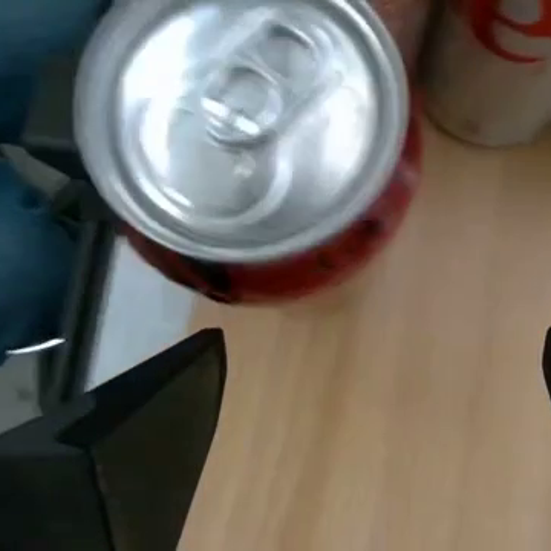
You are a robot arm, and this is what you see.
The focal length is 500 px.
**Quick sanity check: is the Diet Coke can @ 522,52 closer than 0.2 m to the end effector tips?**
Yes

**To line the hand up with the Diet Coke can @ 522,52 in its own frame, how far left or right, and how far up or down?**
0.038 m to the right, 0.065 m up

